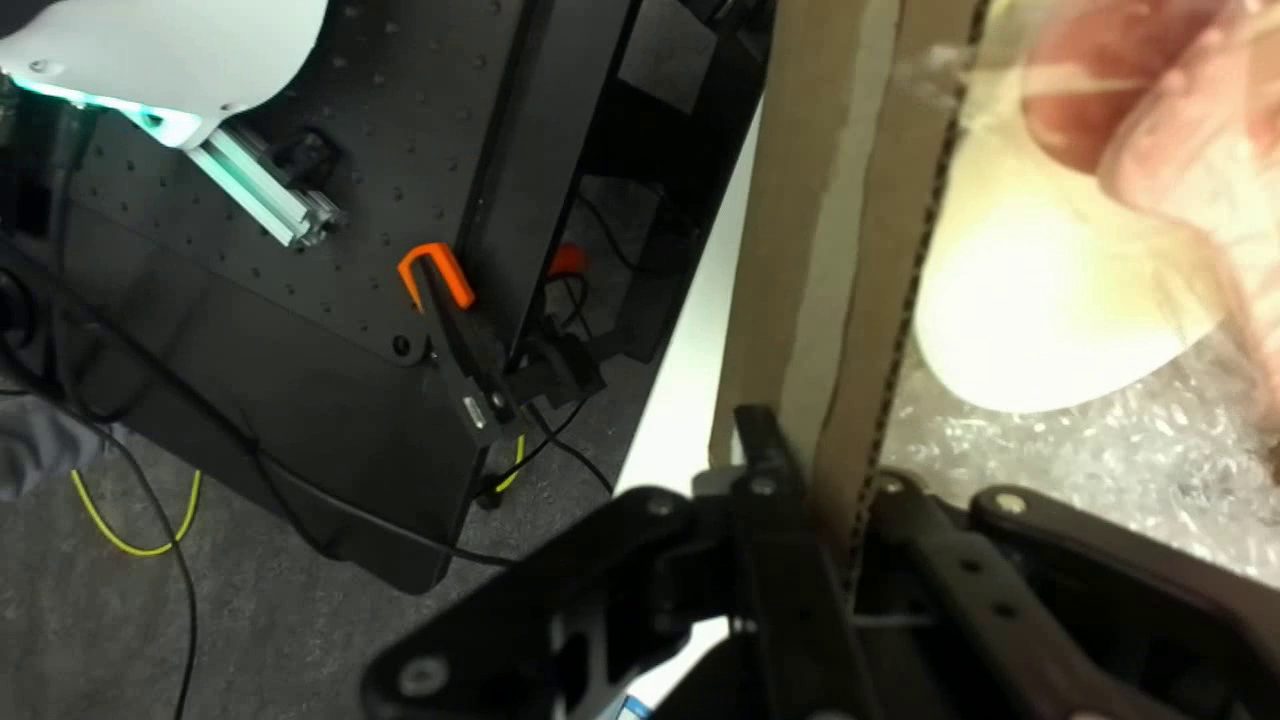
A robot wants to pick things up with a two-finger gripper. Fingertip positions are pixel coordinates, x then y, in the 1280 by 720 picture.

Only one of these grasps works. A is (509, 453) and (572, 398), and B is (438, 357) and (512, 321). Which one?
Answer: B

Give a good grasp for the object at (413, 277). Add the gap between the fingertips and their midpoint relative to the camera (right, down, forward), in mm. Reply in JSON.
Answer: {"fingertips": [[413, 311], [483, 266]], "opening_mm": 53, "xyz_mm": [-106, -40, 394]}

